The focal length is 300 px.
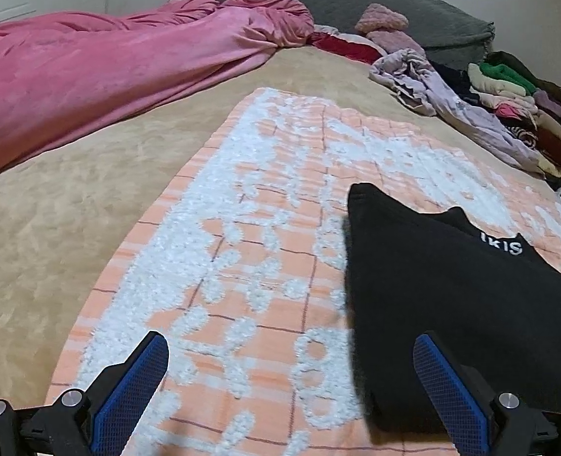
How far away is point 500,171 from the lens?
62.1 cm

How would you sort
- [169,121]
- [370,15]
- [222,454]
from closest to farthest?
[222,454] < [169,121] < [370,15]

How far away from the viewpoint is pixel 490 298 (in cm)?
22.3

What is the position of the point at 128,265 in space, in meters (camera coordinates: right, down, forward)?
(-0.118, 0.027, 0.213)

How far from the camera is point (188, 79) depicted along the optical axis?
53.3 cm

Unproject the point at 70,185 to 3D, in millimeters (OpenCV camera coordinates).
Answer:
(-232, -52, 277)

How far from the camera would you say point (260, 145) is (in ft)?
1.290

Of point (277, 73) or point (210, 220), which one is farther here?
point (277, 73)

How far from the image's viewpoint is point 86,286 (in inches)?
7.59

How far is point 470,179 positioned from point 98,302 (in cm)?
58.8

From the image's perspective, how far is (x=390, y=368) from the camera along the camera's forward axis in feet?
0.544

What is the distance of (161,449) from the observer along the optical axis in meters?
0.123

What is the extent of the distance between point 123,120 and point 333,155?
0.334 meters

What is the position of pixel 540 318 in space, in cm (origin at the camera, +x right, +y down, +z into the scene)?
(29.0, 9.4, 23.4)

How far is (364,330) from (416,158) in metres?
0.394

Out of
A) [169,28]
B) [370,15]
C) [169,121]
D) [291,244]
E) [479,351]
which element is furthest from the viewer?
[370,15]

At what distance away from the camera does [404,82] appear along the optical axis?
0.835 metres

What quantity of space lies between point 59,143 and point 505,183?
0.867 metres

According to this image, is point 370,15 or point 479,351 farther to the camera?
point 370,15

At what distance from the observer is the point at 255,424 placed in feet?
0.477

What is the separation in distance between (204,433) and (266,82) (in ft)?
2.336

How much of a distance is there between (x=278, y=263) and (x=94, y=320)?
0.487 feet

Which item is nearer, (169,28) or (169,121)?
(169,121)
